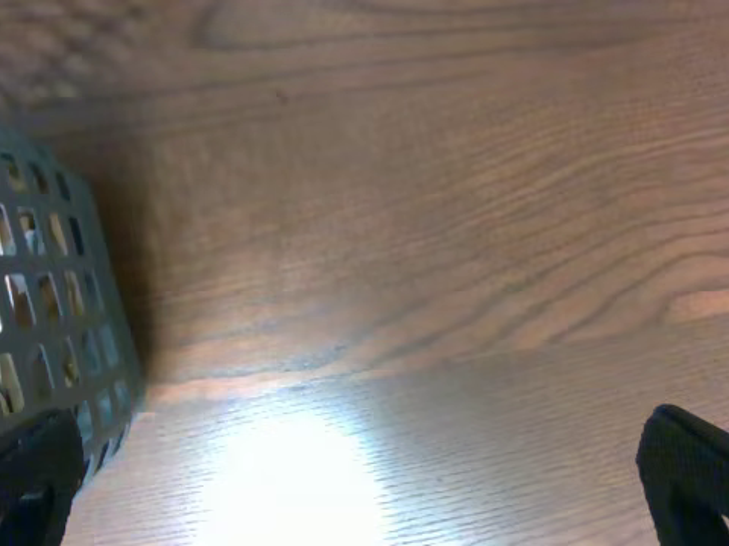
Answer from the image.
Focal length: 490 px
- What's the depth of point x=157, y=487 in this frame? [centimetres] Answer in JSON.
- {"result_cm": 36.7}
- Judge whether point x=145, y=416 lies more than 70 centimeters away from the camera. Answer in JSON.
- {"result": false}
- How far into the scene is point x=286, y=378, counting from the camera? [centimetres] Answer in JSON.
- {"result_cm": 35.7}
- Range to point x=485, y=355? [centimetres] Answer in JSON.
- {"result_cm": 34.7}
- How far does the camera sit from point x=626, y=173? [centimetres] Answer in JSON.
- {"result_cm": 33.5}
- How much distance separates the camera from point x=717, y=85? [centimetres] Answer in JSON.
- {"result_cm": 32.9}
